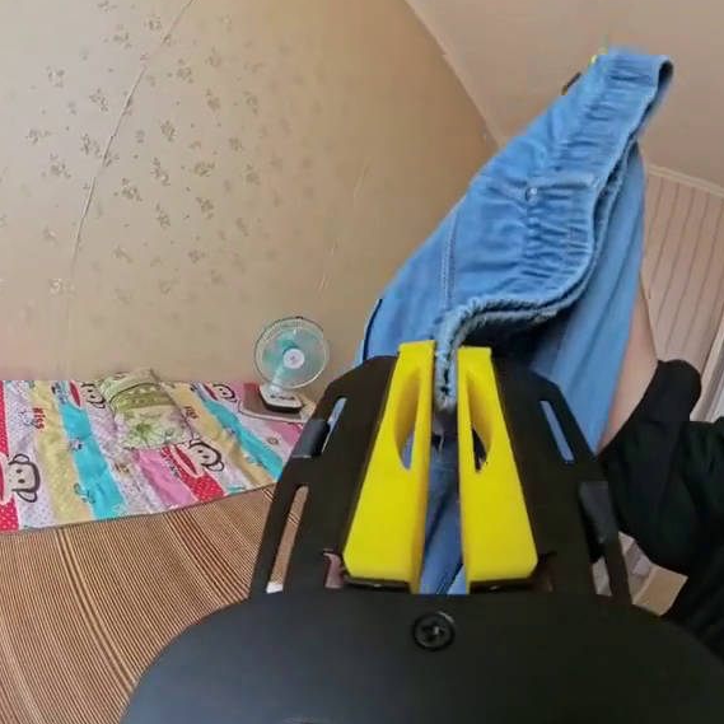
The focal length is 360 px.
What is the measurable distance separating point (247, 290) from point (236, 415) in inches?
25.45

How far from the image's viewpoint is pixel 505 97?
2.280 m

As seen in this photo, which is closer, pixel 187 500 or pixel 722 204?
pixel 187 500

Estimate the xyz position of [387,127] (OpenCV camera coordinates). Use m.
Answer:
(0.091, -1.511, 2.036)

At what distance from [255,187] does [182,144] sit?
438 mm

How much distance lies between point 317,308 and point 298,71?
1.370m

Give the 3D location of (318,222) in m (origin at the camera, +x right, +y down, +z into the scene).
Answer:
(-0.279, -0.808, 2.021)

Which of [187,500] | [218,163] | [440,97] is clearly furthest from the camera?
[440,97]

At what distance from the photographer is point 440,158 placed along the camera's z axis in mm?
2508

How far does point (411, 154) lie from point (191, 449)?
2.262 metres

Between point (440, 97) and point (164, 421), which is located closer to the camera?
point (164, 421)

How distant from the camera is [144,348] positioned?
61.82 inches

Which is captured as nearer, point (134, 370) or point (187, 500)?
point (187, 500)

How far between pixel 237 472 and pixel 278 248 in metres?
1.180

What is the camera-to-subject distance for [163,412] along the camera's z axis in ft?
4.595

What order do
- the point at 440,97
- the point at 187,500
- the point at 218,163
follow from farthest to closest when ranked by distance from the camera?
1. the point at 440,97
2. the point at 218,163
3. the point at 187,500

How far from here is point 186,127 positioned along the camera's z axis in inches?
50.73

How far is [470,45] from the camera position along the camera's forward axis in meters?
1.836

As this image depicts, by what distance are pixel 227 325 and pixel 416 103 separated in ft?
6.237

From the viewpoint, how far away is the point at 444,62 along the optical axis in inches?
80.31

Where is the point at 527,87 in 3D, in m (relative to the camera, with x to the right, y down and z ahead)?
(1.133, -2.131, 2.032)

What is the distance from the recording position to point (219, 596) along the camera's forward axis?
78.4cm

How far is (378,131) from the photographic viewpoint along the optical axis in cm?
200.3
